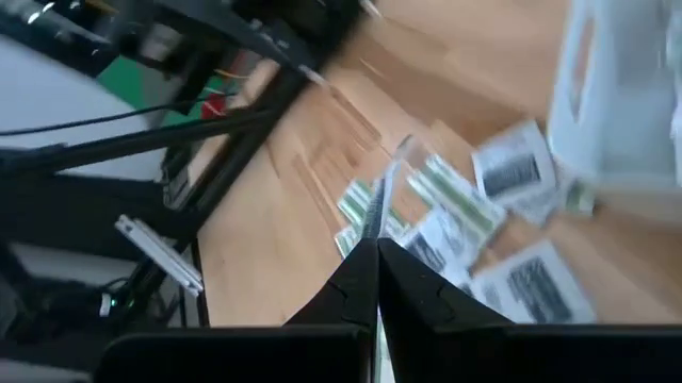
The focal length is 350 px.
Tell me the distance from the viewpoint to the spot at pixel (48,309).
0.553 meters

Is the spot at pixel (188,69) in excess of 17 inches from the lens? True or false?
False

